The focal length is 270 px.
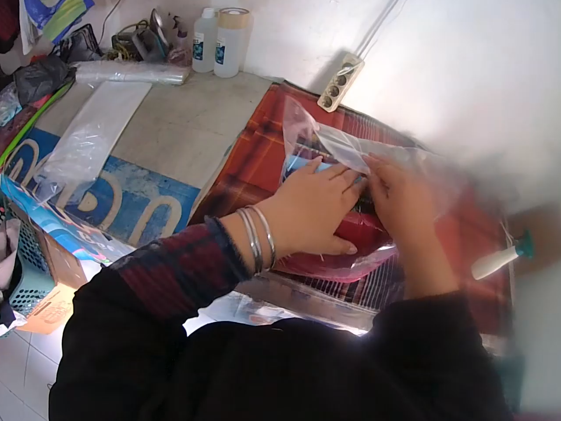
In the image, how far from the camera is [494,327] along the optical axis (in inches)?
23.61

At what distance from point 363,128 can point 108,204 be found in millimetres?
769

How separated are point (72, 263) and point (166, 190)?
0.895m

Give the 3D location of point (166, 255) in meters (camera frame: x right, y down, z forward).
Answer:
(-0.109, 0.040, 0.239)

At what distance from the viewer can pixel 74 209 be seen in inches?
20.68

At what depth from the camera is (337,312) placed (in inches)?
20.95

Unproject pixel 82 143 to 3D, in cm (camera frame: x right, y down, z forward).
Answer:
(-51.6, -18.7, 54.8)

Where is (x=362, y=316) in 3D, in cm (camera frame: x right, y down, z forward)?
(17.6, 22.9, 53.4)

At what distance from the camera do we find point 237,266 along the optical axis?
10.01 inches

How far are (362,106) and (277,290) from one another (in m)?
0.658

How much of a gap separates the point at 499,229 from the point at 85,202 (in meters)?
1.311

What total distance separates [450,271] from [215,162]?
551mm

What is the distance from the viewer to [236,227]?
258mm

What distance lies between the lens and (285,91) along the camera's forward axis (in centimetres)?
80.8

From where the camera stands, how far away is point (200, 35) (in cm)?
68.1

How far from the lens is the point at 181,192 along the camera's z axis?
0.593 metres

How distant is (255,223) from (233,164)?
405 millimetres

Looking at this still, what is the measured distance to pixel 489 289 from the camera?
2.025 ft
